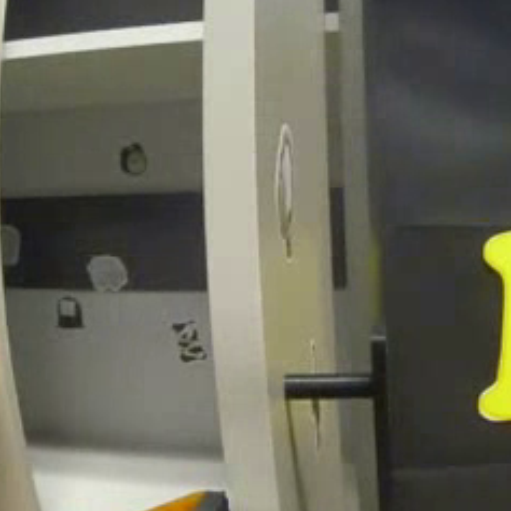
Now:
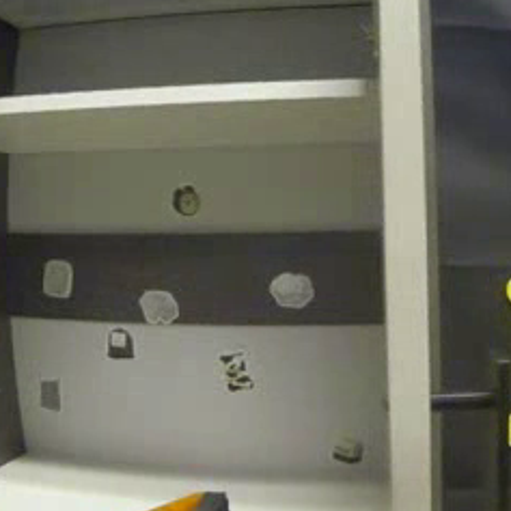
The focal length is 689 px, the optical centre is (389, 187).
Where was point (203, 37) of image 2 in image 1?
out of view
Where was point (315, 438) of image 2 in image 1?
hidden
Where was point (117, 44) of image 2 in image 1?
out of view
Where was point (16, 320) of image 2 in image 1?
out of view
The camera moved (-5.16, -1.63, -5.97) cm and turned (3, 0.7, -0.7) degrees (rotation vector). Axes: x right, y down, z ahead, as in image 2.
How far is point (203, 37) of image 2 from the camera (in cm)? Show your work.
Match in image 1: out of view, so can't triangulate
Depth ~ 75.3 cm
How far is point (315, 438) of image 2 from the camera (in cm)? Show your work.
Match in image 1: hidden, so can't triangulate
Depth ~ 74.2 cm
